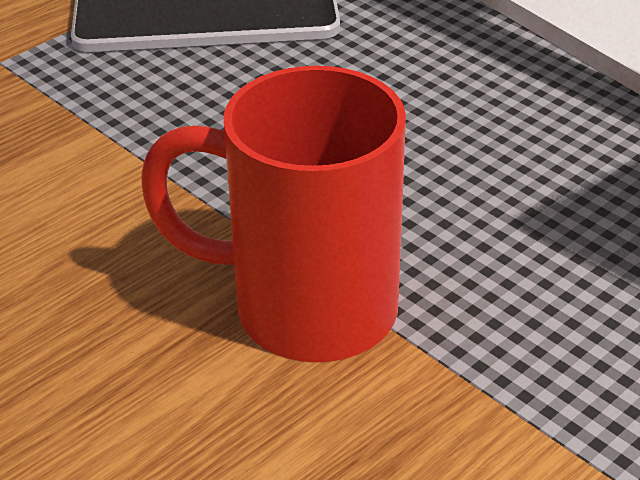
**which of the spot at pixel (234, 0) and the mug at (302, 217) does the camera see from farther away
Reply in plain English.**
The spot at pixel (234, 0) sits farther back.

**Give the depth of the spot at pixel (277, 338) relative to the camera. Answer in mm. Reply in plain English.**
It's 488 millimetres away.

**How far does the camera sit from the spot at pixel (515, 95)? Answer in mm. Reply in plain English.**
About 629 millimetres from the camera.

